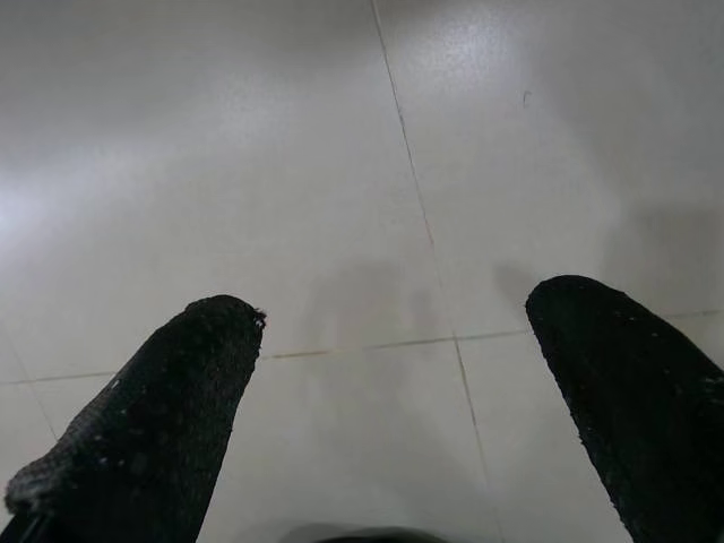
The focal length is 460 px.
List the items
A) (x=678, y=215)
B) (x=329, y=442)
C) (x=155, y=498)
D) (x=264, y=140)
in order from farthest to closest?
(x=329, y=442)
(x=264, y=140)
(x=678, y=215)
(x=155, y=498)

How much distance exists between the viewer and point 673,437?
0.199ft

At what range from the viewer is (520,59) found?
0.301 meters

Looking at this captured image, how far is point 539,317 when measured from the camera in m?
0.097

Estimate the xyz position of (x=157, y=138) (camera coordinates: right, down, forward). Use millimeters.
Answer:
(-188, -123, 420)

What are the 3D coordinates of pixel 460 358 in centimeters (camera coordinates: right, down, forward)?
(8.3, 7.2, 39.1)

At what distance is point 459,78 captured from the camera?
31.4cm

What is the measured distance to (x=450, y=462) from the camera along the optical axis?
43.8cm

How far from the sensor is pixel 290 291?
423mm

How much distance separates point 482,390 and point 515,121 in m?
0.224

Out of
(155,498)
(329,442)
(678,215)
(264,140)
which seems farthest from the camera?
(329,442)

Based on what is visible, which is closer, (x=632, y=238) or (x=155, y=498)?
(x=155, y=498)

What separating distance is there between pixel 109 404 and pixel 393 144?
1.002 feet

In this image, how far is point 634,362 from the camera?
6.9 cm

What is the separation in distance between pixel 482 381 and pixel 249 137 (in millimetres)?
287

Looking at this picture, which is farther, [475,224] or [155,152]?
[155,152]

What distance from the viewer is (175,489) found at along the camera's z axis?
0.211 ft

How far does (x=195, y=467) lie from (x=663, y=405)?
0.069m

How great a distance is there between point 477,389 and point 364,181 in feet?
0.669

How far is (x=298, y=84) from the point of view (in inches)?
13.82

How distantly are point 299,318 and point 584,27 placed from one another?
31.4cm

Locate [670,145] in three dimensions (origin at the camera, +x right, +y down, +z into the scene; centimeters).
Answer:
(19.5, -8.1, 28.9)
